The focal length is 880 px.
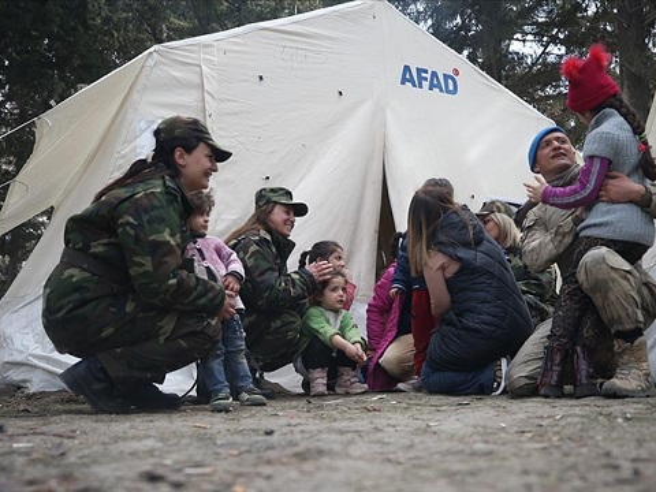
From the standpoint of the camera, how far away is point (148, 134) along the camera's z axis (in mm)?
5916

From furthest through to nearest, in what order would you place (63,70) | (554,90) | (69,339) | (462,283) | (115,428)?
(554,90), (63,70), (462,283), (69,339), (115,428)

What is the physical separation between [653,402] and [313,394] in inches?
83.7

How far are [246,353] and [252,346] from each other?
0.08 metres

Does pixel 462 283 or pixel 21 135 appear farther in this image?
pixel 21 135

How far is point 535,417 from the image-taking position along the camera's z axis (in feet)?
9.53

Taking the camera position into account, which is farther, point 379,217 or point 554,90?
point 554,90

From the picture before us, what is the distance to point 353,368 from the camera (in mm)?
5174

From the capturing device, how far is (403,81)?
269 inches

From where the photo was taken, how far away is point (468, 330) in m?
4.36

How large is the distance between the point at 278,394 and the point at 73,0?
5101 mm

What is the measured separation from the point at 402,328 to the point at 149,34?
276 inches

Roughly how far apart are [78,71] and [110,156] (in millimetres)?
3646

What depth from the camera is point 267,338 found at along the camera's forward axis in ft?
15.9

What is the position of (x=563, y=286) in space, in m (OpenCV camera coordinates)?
(1.07, 0.18, 3.97)

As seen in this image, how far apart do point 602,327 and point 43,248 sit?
12.6 ft

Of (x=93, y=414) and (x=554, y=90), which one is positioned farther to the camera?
(x=554, y=90)

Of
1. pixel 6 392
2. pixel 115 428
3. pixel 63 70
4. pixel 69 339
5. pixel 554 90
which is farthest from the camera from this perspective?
pixel 554 90

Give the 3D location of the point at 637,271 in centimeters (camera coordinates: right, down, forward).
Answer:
(138, 11, 387)

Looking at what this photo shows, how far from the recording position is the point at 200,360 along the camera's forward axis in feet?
13.1

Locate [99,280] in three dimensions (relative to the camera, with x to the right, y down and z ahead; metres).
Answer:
(-0.89, 0.14, 3.48)

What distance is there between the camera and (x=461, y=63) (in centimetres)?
729

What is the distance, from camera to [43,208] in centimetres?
633
